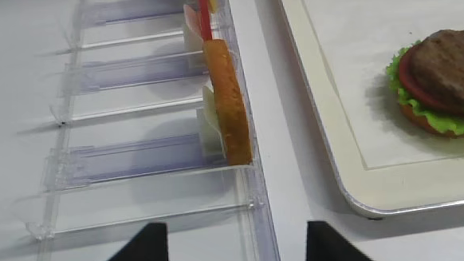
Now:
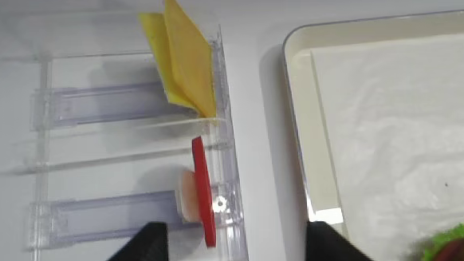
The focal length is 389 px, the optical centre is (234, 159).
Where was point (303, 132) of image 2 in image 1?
[288, 14]
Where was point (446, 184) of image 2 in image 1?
[410, 33]
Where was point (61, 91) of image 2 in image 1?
[96, 7]
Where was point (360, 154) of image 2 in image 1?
[337, 22]
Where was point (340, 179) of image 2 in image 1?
[321, 38]
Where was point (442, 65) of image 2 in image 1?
out of view
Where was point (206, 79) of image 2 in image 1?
out of view
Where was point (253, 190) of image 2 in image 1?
[249, 51]
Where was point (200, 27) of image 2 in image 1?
out of view
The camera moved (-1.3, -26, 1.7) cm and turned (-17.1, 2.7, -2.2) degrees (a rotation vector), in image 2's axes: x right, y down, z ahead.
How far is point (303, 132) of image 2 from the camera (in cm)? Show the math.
In image 1: (288, 14)
Lens distortion: small
Without the rotation = (288, 14) rotated by (17.1, -2.7, 2.2) degrees = (286, -136)
Parallax in y = -136 - 132 = -268 px
Pixels from centre = -136 - 159 = -295 px
Depth = (focal length × move down - pixels from centre × move ahead) / parallax = (389 × (-26) - (-295) × 1.7) / (-268) = (-10114 - (-501.5)) / (-268) = -9612.5 / (-268) = 35.9 cm
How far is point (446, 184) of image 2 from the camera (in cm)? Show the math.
In image 1: (410, 33)
Lens distortion: small
Without the rotation = (410, 33) rotated by (17.1, -2.7, 2.2) degrees = (421, -101)
Parallax in y = -101 - 184 = -285 px
Pixels from centre = -101 - 159 = -260 px
Depth = (focal length × move down - pixels from centre × move ahead) / parallax = (389 × (-26) - (-260) × 1.7) / (-285) = (-10114 - (-442)) / (-285) = -9672 / (-285) = 33.9 cm
